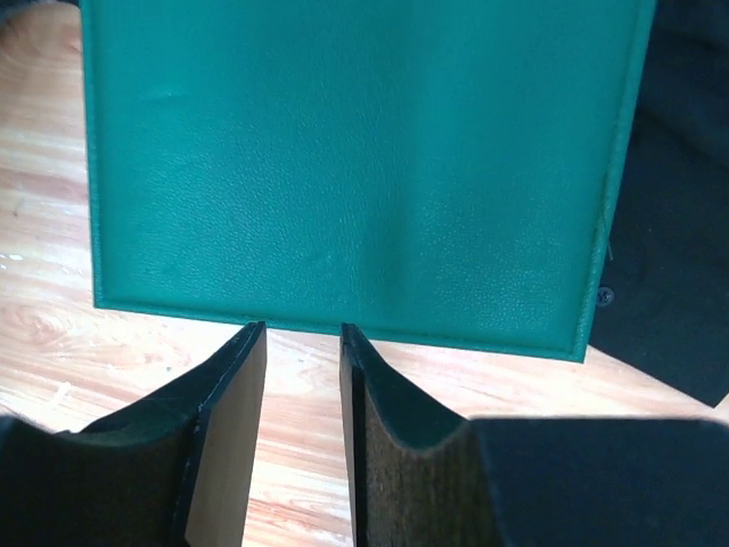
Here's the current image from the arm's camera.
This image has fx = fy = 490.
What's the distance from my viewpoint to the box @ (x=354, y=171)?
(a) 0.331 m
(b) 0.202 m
(b) 0.202 m
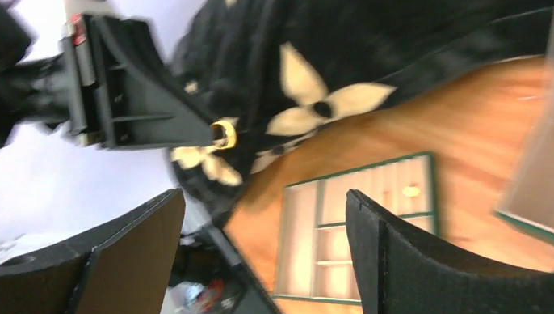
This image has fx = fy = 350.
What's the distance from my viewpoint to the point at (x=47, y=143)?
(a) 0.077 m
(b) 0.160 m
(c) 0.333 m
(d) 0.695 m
(d) 0.695 m
